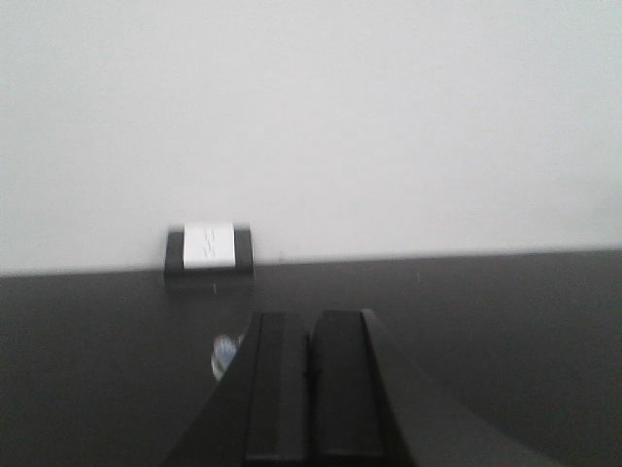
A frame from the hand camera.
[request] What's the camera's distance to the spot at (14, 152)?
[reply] 0.797 metres.
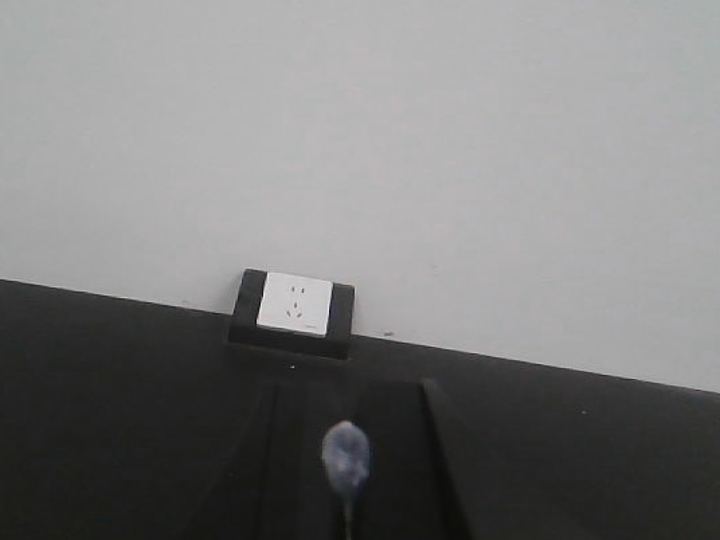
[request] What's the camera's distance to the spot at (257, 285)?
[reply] 0.843 metres.
